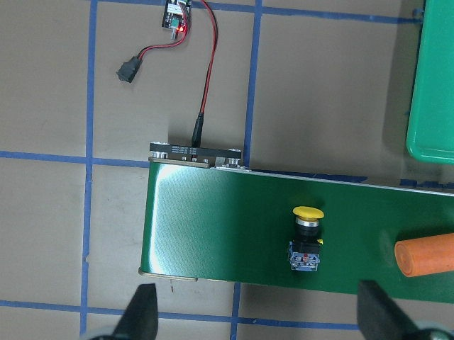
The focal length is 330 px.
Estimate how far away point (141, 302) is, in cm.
12.7
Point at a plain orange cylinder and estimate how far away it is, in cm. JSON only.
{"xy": [424, 255], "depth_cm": 41.5}
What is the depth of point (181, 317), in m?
0.53
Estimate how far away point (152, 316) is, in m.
0.14
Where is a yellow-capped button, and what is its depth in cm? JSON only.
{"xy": [306, 212], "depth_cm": 42.4}
